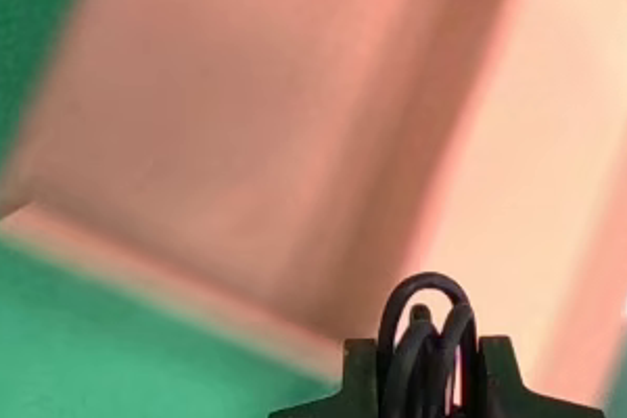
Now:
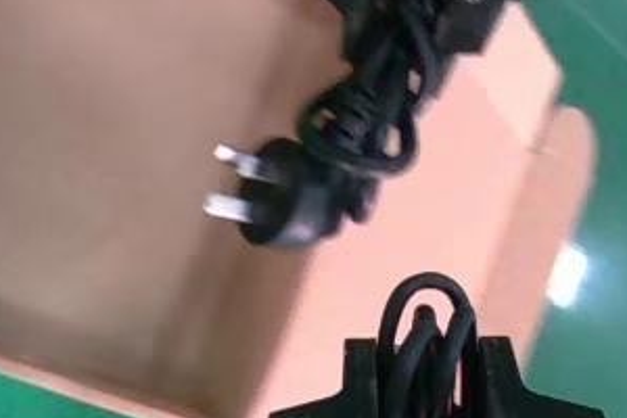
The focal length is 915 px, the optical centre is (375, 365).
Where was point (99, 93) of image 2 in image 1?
[247, 28]
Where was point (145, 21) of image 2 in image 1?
out of view
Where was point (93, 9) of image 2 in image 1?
out of view
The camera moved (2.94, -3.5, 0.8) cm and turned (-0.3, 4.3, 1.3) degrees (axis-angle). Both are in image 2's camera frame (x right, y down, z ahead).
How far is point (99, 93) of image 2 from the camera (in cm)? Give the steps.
In image 1: (247, 28)
Lens distortion: small
Corrected for the turn = (247, 28) rotated by (0.3, -4.3, -1.3) degrees = (168, 22)
Disparity in y = 22 - 93 = -71 px
Pixels from centre = 22 - 365 = -343 px
Depth = (focal length × move down - pixels from centre × move ahead) / disparity = (915 × (-3.5) - (-343) × 0.8) / (-71) = (-3202.5 - (-274.4)) / (-71) = -2928.1 / (-71) = 41.2 cm
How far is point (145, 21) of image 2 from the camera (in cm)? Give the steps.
In image 1: out of view, so can't triangulate
Depth by eye ≈ 41.9 cm
